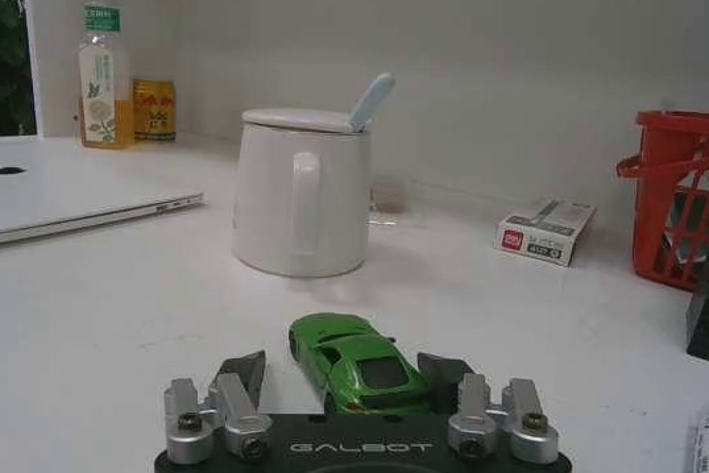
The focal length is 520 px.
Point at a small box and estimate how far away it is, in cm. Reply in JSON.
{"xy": [544, 229], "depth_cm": 39.6}
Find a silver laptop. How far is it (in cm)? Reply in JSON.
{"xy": [21, 189], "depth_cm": 42.2}
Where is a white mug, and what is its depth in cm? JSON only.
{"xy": [302, 191], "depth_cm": 27.8}
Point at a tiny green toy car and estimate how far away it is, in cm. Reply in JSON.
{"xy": [356, 360], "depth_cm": 19.4}
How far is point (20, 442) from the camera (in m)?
0.173
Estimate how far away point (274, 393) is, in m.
0.210
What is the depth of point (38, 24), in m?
0.679
